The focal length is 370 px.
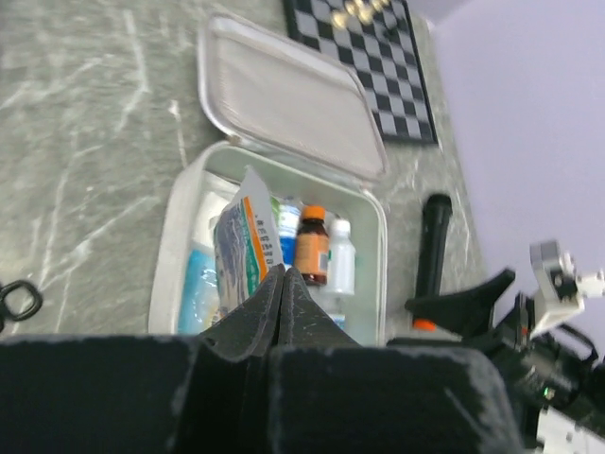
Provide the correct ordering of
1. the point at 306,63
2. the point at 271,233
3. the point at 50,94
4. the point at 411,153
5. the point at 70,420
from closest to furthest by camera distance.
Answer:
the point at 70,420 < the point at 271,233 < the point at 50,94 < the point at 306,63 < the point at 411,153

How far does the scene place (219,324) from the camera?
87 millimetres

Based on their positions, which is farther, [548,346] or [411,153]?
[411,153]

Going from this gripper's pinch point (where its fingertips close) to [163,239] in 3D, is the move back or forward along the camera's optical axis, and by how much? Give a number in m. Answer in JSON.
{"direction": "forward", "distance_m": 0.232}

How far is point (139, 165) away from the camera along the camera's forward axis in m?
0.398

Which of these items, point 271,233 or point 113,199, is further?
point 113,199

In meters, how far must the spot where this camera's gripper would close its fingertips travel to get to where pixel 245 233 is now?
0.047

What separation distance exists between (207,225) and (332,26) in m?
0.407

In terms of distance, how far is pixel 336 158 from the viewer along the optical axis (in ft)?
1.422

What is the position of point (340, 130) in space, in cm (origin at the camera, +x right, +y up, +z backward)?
(5.0, 12.6, -47.2)

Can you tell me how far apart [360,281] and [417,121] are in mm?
363

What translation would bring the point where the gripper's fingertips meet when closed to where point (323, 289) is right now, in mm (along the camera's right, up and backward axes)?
(34, -58, -318)

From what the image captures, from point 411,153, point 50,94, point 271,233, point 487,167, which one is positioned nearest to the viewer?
point 271,233

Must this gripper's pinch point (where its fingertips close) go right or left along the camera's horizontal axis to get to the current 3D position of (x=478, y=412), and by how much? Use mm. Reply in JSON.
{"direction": "right", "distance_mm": 21}

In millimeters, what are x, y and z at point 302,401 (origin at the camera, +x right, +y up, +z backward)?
(0, -14, -31)

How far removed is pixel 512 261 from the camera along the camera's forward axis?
748 millimetres

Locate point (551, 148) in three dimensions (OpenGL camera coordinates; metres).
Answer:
(0.465, 0.149, -0.680)

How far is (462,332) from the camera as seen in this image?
42.4cm

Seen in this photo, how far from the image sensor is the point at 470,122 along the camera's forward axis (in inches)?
31.37

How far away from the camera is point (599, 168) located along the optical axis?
625 millimetres

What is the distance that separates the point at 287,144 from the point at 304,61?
179 millimetres

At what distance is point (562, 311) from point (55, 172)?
1.554 feet

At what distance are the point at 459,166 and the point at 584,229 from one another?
251mm

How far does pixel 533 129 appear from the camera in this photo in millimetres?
700

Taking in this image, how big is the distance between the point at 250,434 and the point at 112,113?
41.3 cm

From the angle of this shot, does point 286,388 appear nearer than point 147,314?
Yes

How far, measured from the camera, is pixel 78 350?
0.034m
